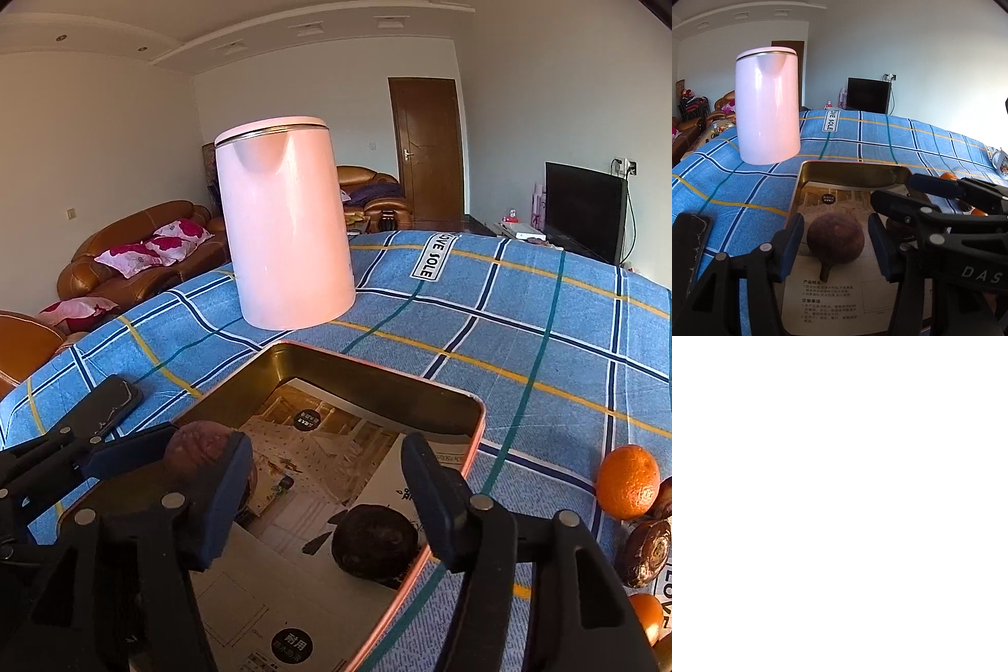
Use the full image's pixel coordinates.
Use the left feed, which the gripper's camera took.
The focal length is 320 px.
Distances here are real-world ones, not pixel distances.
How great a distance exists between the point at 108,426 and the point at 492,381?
32.4 cm

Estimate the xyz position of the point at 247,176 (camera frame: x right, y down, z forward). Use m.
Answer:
(-0.080, -0.148, 0.260)

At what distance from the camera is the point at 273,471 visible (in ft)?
0.59

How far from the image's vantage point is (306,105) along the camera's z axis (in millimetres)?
3321

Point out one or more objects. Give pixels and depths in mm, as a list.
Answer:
- pink kettle (287,223): 286 mm
- gold metal tray (373,380): 196 mm
- black phone (105,406): 235 mm

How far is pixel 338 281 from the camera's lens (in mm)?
339

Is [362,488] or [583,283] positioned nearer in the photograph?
[362,488]

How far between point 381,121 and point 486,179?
150.6 centimetres

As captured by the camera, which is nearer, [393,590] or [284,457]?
[393,590]

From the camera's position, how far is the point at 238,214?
28.9 centimetres

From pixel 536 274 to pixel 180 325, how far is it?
417 millimetres

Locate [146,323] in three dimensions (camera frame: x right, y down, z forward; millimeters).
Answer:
(-227, -18, 333)

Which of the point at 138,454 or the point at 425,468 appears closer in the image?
the point at 425,468

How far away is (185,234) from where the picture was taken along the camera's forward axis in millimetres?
2521

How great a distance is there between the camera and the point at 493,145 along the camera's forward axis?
8.669 ft

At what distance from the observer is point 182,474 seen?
0.406 feet

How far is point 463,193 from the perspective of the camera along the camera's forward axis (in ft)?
12.62

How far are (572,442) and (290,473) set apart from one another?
0.19 meters
